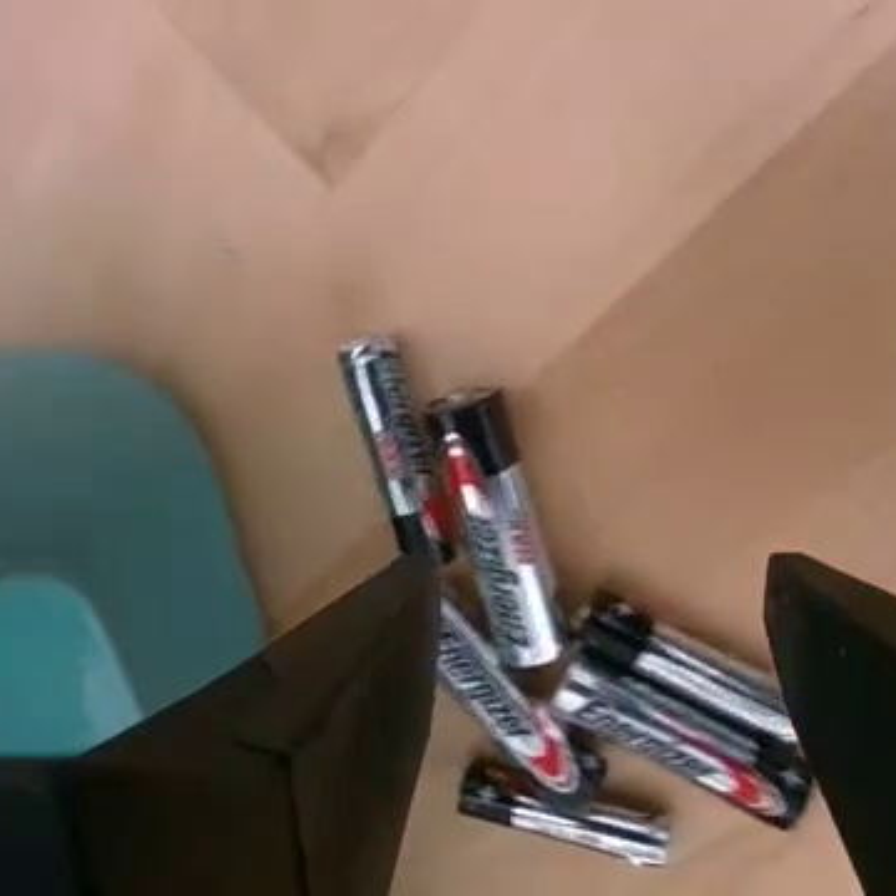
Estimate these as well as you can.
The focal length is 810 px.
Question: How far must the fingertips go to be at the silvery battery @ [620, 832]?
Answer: Something like 2.9 inches.

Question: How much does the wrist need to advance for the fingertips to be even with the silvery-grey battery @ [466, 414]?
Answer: 1.2 inches.

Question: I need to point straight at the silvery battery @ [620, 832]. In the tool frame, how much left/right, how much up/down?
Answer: It's 0.2 inches right and 2.7 inches down.

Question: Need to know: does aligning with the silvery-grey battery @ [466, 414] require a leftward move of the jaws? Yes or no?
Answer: yes

